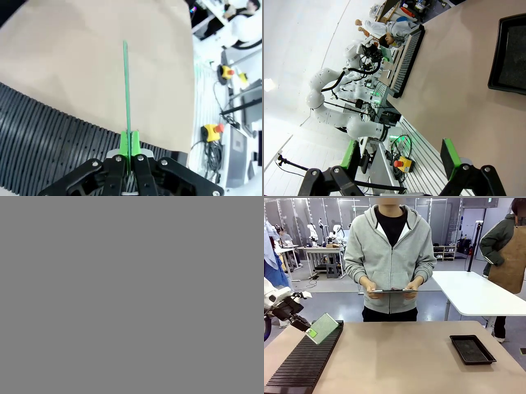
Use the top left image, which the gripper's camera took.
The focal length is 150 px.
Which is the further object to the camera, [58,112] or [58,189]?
[58,112]

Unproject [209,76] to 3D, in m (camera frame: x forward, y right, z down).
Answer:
(0.819, 0.488, -0.144)

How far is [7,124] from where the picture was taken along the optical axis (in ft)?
0.618

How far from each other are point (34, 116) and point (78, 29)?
236mm

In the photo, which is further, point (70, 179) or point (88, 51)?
point (88, 51)

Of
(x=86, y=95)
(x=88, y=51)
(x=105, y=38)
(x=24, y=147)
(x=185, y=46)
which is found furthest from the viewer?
(x=185, y=46)

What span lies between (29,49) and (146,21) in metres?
0.382

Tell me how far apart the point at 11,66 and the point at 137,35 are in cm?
35.2

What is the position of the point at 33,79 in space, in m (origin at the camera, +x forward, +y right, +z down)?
(0.250, -0.194, -0.041)

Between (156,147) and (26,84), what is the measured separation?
0.301 metres

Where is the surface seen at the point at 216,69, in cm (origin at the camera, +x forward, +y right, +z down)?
(84.0, 55.3, -19.9)

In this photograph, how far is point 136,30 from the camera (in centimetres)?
42.4

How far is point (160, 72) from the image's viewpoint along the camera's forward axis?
41.6 centimetres

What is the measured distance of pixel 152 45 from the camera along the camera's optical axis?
0.436 meters

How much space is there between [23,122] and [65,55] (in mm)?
169

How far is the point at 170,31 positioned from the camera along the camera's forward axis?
1.686 feet

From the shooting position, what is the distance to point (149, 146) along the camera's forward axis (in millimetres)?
304

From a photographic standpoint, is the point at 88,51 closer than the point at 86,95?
No

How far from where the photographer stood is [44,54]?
274mm

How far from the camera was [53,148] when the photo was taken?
0.720 ft

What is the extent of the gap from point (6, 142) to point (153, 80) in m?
0.370

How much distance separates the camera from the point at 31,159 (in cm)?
19.4

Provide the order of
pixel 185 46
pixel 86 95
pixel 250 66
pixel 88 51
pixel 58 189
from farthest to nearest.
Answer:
pixel 250 66 → pixel 185 46 → pixel 88 51 → pixel 86 95 → pixel 58 189
